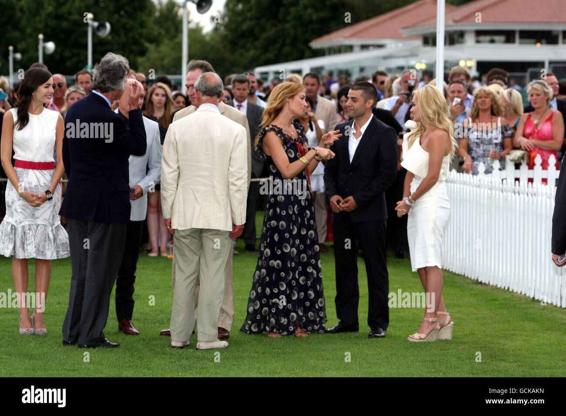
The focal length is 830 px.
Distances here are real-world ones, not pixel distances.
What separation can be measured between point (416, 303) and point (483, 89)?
3.85m

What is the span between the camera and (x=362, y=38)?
69375 millimetres

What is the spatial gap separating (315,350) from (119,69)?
2816 millimetres

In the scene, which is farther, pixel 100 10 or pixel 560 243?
pixel 100 10

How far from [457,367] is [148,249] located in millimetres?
7066

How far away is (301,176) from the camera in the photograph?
293 inches

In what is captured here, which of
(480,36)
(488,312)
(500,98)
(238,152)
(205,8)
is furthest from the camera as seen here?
(480,36)

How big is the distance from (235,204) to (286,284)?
107 cm

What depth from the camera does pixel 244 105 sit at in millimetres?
12492

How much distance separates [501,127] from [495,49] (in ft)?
138

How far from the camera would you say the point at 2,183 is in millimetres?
11633

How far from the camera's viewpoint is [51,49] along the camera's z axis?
40500 millimetres

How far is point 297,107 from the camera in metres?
7.36

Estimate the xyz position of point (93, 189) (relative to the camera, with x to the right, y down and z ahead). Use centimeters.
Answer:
(-152, -15, 663)

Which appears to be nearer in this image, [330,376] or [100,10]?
[330,376]

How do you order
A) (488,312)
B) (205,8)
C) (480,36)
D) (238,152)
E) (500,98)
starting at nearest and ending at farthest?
(238,152), (488,312), (500,98), (205,8), (480,36)

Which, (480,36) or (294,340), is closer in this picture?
(294,340)

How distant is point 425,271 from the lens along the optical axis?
7.37 m

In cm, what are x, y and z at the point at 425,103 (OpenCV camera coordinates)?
(123, -90, 716)

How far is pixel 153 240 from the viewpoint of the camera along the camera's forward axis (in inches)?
480

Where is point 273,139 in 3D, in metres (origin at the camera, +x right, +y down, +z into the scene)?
(-0.09, -0.61, 7.30)

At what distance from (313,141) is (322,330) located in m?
5.20
